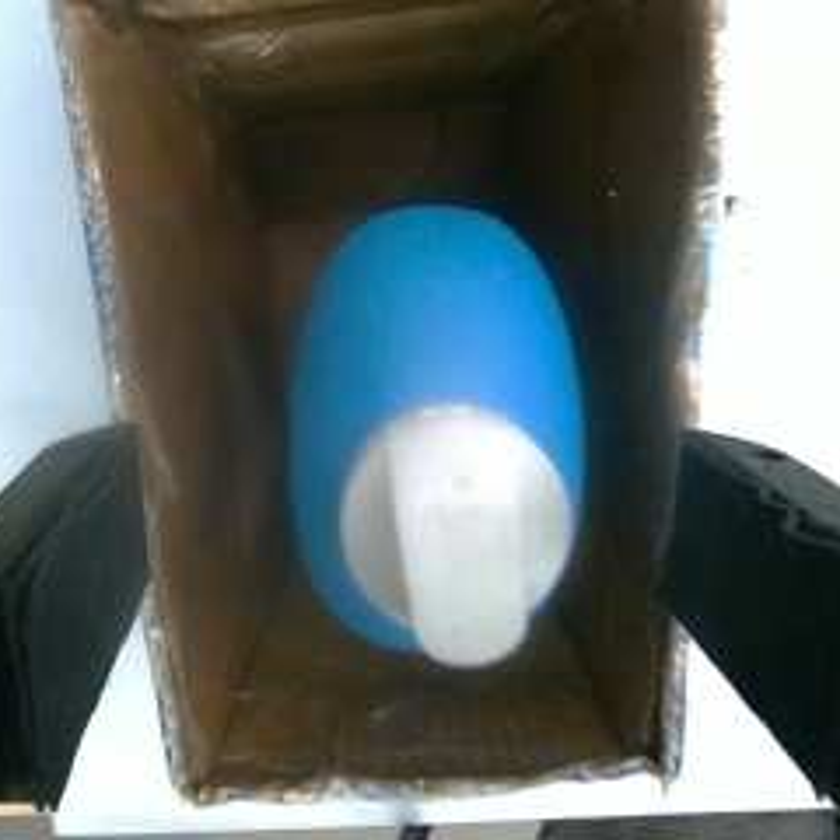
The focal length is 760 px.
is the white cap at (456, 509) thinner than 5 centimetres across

Yes.

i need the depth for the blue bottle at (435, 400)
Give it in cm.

Approximately 11.9 centimetres.

